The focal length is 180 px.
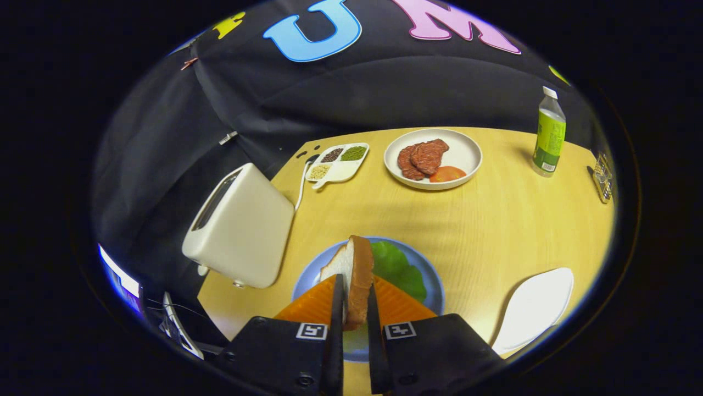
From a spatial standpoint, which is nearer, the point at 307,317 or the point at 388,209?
the point at 307,317

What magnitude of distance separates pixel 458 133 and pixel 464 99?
6.92 inches

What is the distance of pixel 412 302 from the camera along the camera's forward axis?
9.4 cm

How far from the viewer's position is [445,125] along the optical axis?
0.456 m

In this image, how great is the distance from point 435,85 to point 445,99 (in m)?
0.056

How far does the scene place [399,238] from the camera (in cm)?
25.4

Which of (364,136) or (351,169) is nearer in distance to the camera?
(351,169)

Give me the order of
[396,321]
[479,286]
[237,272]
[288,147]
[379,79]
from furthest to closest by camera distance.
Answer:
[288,147], [379,79], [237,272], [479,286], [396,321]

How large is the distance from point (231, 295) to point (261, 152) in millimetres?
801

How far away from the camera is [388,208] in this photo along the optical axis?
30.2cm

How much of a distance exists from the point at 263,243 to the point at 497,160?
1.578 feet

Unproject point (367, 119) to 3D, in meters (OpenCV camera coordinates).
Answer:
(0.037, -0.331, 0.543)

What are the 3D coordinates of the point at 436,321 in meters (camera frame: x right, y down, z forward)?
(0.039, 0.065, 0.063)

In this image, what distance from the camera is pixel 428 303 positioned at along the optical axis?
0.160m

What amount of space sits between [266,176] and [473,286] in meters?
0.999

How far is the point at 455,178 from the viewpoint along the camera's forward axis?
0.281 m

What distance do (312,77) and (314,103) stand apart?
0.394ft

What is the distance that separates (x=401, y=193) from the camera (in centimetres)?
31.5

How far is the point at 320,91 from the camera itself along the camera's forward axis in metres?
0.485

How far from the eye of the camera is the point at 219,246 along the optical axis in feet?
0.624

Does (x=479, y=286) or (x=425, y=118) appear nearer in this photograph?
(x=479, y=286)

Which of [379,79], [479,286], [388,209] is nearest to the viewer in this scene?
[479,286]

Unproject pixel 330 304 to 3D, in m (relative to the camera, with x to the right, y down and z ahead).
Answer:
(-0.016, 0.070, 0.093)
